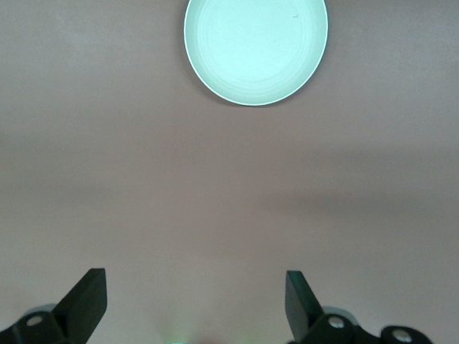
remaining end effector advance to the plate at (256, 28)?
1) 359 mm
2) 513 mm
1) 359 mm
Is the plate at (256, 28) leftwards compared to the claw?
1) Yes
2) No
2) No
